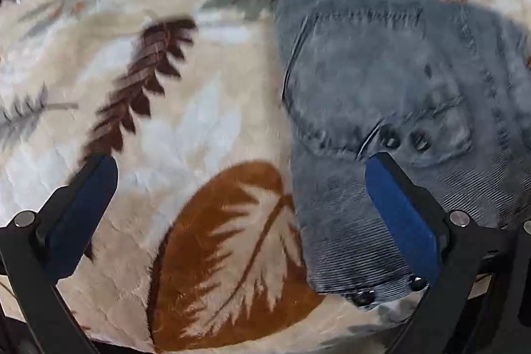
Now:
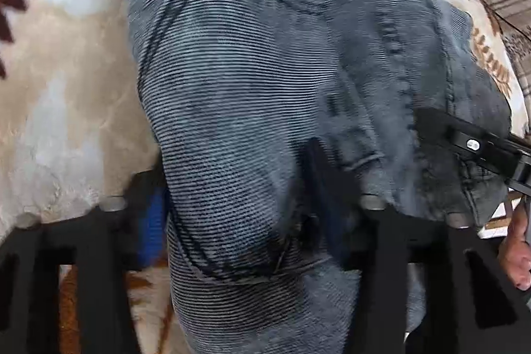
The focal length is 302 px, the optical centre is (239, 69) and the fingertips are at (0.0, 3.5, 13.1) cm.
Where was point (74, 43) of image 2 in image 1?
[225, 59]
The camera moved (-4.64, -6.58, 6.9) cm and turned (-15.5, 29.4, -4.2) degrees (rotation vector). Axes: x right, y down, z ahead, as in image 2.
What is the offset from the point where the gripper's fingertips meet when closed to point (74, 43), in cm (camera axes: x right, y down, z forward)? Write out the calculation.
Match in image 1: (225, 59)
Lens distortion: large, but it has little effect on this depth
With the camera's turn undone = (225, 59) rotated by (15.5, -29.4, 4.2) degrees = (48, -46)
Disparity in y = -46 - 43 = -89 px
Pixels from centre = -46 - 69 = -115 px
Depth = (focal length * move down - pixels from centre * move ahead) / disparity = (302 * (-6.58) - (-115) * 6.9) / (-89) = (-1987.16 - (-793.5)) / (-89) = -1193.66 / (-89) = 13.4 cm
Right of the camera ≈ -8.2 cm
Down from the camera ≈ -1.3 cm
Offset = (right, down, depth) - fingertips = (-8.2, -1.3, 13.4) - (0.0, 3.5, 13.1) = (-8.2, -4.8, 0.3) cm
Between the fingers? no
